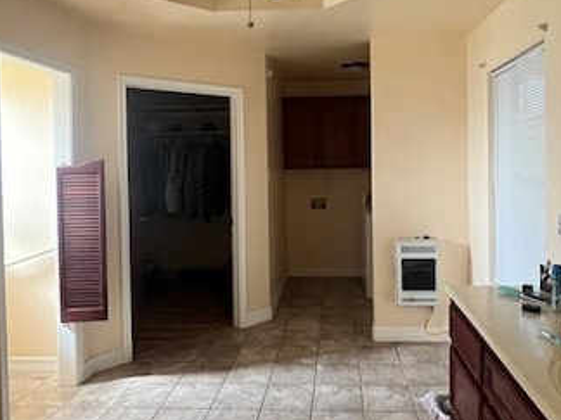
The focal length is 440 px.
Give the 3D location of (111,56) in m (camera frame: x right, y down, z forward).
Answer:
(-1.20, -1.13, 3.24)

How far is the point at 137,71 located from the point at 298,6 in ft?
4.44

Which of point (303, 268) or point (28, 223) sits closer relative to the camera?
point (28, 223)

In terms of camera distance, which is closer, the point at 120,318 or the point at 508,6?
the point at 508,6

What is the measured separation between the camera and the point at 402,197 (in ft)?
11.7

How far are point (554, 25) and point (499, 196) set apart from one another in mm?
1306

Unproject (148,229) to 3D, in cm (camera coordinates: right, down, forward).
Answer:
(-154, 19, 552)

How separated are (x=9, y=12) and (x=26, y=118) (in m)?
1.00

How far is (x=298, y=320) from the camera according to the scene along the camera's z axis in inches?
165

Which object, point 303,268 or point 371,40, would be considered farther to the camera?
point 303,268

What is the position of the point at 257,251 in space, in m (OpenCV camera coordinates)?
(-0.18, 0.35, 4.07)

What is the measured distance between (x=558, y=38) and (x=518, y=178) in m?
0.95

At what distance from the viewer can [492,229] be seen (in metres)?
3.02

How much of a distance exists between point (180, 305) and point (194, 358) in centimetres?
133

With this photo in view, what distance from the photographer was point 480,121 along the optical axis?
3.12 meters

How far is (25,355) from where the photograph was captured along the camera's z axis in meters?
3.52

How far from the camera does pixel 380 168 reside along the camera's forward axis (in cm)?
353

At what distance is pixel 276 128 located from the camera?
4746mm

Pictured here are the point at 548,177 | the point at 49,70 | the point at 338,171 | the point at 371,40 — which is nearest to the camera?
the point at 548,177

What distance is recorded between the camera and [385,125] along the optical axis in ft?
11.4

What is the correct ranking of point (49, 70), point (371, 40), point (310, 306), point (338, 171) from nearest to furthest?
point (49, 70)
point (371, 40)
point (310, 306)
point (338, 171)

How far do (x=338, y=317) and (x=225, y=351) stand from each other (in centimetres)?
117

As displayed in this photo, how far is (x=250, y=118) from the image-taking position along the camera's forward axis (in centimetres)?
390
